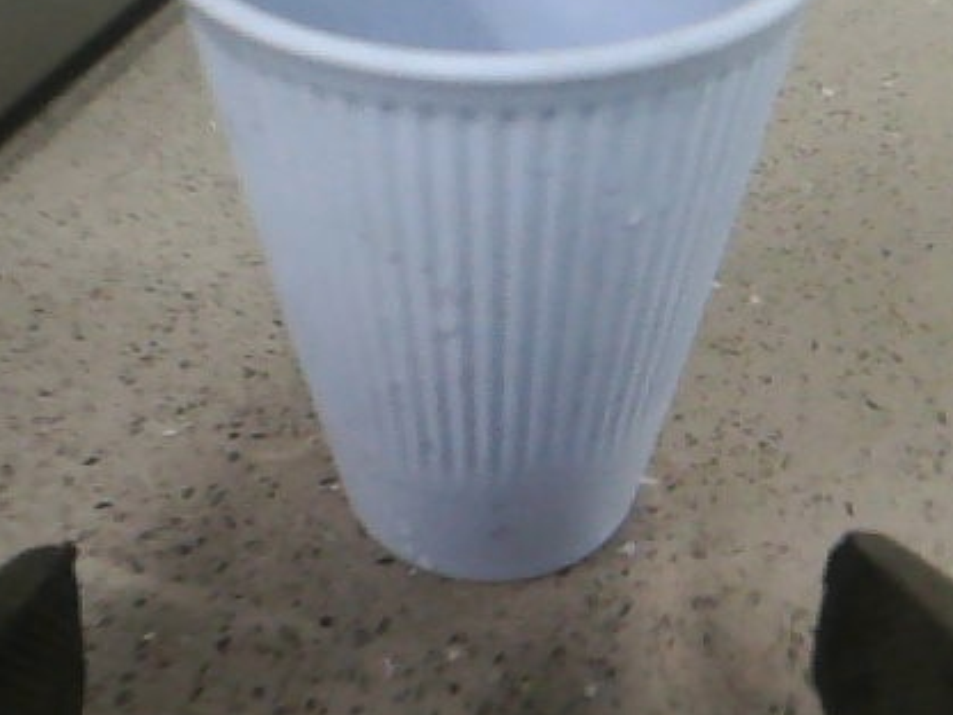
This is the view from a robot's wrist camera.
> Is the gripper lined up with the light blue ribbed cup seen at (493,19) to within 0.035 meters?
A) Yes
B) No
B) No
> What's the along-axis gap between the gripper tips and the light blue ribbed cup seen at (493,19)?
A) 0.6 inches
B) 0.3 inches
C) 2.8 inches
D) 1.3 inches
C) 2.8 inches
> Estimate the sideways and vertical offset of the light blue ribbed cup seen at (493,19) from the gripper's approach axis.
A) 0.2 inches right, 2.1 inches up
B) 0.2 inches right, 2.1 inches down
A) 0.2 inches right, 2.1 inches up
